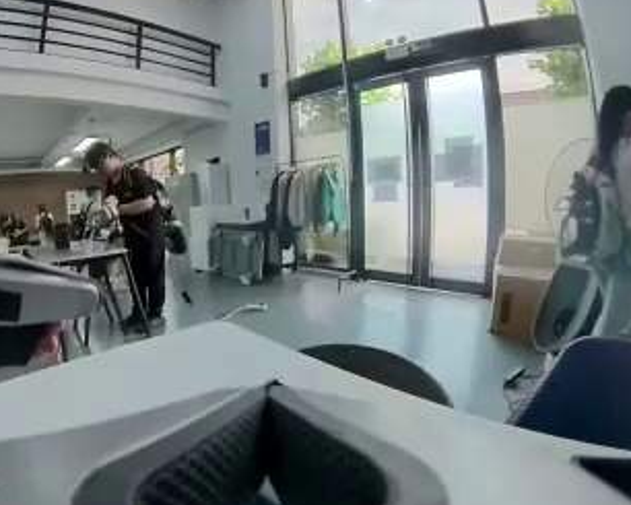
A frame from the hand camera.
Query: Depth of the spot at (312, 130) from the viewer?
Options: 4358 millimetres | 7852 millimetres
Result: 4358 millimetres
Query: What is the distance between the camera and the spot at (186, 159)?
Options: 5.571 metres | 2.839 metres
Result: 5.571 metres
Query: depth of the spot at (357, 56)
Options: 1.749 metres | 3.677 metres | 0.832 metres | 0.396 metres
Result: 3.677 metres
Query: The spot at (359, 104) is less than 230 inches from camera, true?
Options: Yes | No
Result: Yes
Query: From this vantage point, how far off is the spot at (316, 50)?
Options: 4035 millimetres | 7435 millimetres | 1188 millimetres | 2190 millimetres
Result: 4035 millimetres
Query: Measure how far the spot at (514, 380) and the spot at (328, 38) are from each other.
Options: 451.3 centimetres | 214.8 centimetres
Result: 451.3 centimetres
